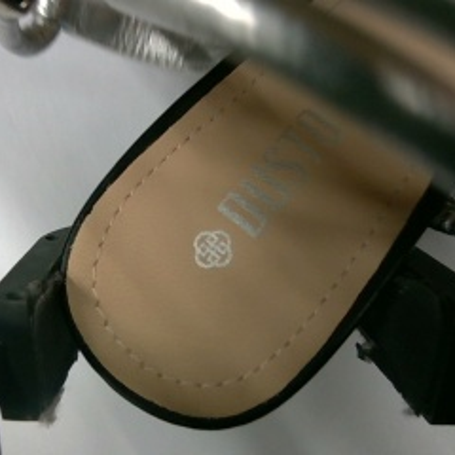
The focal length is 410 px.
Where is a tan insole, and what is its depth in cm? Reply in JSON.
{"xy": [239, 232], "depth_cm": 7.6}
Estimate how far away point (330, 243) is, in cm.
7.5
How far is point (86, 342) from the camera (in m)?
0.077
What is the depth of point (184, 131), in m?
0.079
